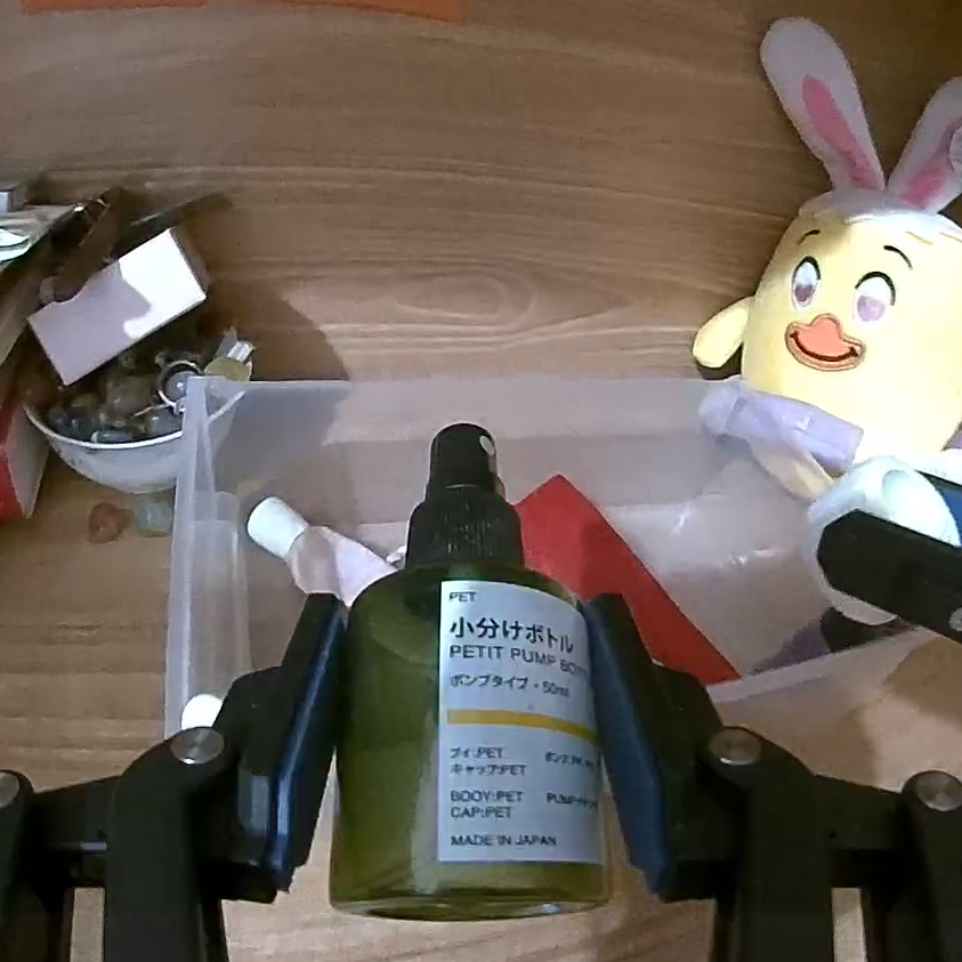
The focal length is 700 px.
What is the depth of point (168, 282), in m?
0.260
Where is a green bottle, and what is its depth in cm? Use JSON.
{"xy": [466, 752], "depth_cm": 8.4}
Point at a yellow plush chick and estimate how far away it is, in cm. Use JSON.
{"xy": [865, 329], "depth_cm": 31.2}
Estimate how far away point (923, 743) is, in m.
0.250
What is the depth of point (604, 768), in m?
0.094
